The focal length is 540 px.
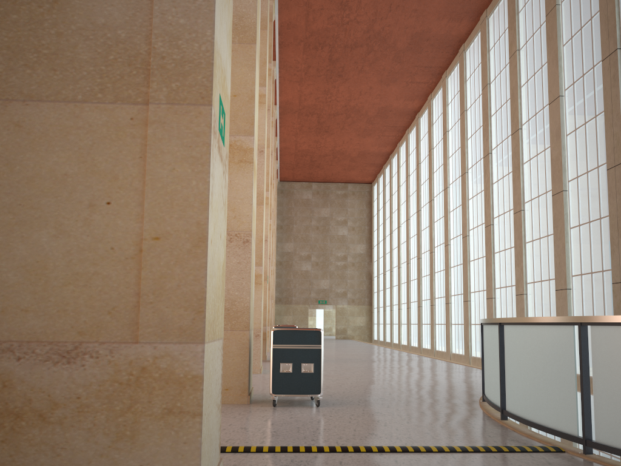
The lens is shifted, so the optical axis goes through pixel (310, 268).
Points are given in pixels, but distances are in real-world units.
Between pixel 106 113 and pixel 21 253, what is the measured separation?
140cm

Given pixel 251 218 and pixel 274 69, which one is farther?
pixel 274 69

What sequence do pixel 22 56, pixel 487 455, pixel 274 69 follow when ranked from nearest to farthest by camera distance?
pixel 22 56 → pixel 487 455 → pixel 274 69

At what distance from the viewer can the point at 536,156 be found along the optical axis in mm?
21398

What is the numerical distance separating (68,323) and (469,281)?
2637 centimetres

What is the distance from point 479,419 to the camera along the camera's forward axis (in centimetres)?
938

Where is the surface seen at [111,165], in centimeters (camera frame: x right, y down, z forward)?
(-172, -89, 463)

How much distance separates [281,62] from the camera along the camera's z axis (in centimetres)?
3243

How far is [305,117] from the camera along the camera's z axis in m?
41.1

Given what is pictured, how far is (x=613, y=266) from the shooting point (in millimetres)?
16124

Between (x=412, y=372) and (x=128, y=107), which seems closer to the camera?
(x=128, y=107)

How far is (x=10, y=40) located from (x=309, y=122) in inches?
1525

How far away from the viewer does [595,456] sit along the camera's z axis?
22.0 ft

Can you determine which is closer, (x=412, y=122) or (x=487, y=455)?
(x=487, y=455)

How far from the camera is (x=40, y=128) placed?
4.63 metres

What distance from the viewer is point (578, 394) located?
59.6 ft

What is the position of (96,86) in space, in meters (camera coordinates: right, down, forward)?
(-1.87, -1.59, 4.69)

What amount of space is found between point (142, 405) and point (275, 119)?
36.4 metres

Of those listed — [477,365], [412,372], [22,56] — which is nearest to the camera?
[22,56]

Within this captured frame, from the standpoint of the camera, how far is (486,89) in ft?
86.8

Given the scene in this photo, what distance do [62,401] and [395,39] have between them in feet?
97.0

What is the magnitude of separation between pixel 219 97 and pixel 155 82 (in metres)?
0.68

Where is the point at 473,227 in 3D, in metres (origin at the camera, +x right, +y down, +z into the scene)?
(8.59, -2.16, 28.32)
